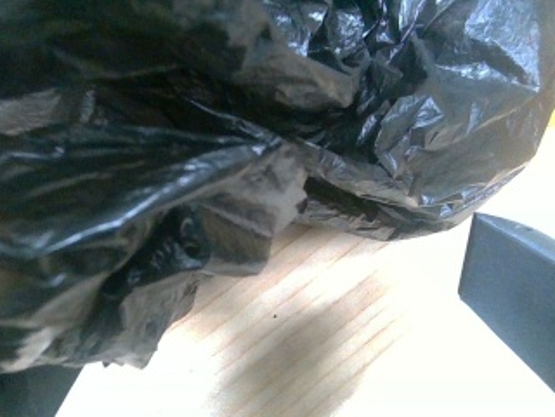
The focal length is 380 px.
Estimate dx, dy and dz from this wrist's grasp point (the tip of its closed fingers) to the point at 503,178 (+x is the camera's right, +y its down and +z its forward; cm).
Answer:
(6.9, -1.7, 0.8)

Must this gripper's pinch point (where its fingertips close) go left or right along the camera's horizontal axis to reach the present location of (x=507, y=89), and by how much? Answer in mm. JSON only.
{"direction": "right", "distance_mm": 60}

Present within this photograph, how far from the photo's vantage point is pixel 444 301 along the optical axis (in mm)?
157

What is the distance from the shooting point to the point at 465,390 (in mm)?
138

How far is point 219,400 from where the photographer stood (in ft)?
0.465

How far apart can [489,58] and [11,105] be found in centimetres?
11.3

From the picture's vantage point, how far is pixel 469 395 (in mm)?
137

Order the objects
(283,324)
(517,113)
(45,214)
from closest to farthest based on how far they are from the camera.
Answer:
(45,214)
(517,113)
(283,324)

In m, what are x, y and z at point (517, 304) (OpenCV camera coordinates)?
(0.049, 0.020, 0.080)

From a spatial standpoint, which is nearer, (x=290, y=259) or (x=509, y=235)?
(x=509, y=235)

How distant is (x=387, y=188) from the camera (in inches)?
3.52

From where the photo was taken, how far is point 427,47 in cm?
10.5

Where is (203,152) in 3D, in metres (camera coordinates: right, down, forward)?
(-0.010, -0.008, 0.052)

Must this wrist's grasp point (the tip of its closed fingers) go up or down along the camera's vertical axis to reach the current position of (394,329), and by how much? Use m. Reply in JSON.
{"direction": "down", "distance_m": 0.040}

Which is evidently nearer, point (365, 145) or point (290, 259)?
point (365, 145)

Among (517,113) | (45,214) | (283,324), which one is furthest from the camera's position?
(283,324)

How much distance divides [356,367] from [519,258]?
0.086m

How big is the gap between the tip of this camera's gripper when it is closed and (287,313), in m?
0.057

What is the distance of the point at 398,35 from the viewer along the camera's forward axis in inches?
4.31

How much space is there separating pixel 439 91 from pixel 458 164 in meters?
0.024

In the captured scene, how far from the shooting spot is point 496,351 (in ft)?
0.474

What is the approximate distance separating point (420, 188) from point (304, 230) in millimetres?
82

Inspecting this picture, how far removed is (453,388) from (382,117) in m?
0.106

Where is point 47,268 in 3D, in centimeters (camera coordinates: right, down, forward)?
(-2.5, 0.7, 3.9)

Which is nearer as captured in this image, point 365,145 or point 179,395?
point 365,145

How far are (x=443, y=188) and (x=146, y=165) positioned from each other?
8.6 centimetres

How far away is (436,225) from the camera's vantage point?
136mm
